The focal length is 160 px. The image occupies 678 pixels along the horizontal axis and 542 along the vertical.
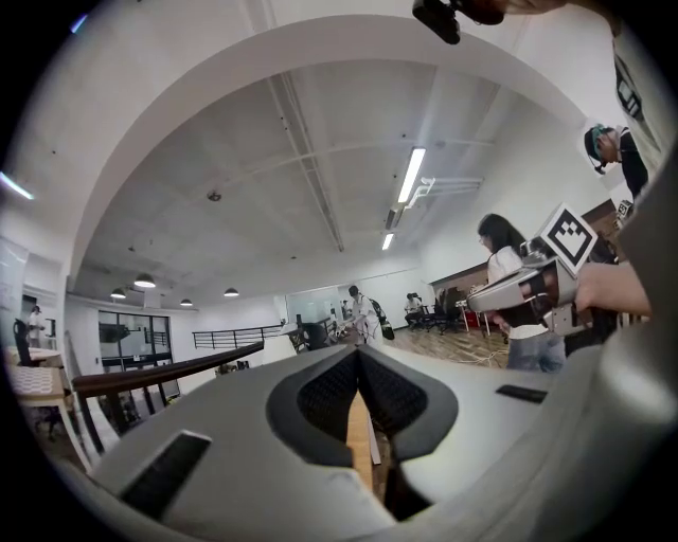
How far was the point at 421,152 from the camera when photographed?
5.554ft

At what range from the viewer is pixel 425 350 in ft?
9.394
